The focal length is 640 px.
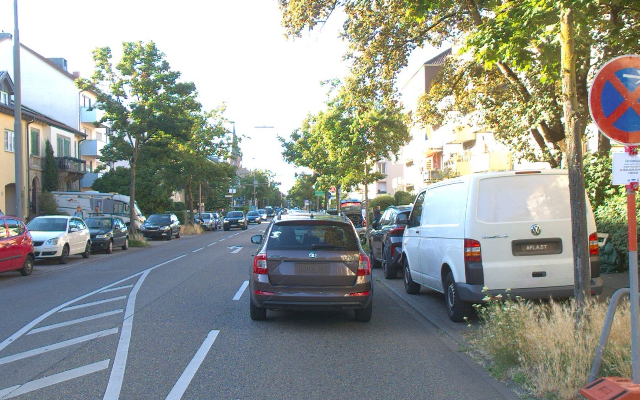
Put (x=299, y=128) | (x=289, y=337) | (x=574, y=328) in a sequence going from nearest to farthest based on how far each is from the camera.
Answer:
1. (x=574, y=328)
2. (x=289, y=337)
3. (x=299, y=128)

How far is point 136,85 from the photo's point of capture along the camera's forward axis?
29512mm

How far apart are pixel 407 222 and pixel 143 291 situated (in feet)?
17.0

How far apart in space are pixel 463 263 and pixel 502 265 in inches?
20.9

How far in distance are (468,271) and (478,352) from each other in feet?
4.83

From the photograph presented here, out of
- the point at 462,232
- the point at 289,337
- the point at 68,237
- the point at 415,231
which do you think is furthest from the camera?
the point at 68,237

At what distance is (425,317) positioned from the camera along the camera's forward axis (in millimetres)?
9323

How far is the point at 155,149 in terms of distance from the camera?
32.3 meters

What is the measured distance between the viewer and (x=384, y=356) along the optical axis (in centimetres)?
687

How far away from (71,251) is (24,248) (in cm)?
462

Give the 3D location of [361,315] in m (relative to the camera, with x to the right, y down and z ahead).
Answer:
(0.58, 1.54, 8.87)

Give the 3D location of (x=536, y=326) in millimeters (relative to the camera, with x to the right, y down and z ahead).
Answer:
(2005, 1119, 5909)

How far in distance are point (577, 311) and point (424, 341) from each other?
7.13 feet

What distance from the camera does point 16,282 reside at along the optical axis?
15.1 metres

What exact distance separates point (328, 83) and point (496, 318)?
1980 centimetres

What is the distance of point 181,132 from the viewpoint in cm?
2760

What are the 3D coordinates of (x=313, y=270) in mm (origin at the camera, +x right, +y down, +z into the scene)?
(-82, 850, 8075)

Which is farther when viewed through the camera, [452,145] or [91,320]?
[452,145]

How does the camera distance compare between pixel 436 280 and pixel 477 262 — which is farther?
pixel 436 280

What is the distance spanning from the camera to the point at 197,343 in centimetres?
733

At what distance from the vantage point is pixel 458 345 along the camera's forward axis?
7436 millimetres

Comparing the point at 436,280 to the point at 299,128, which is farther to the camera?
the point at 299,128

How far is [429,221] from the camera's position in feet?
33.7
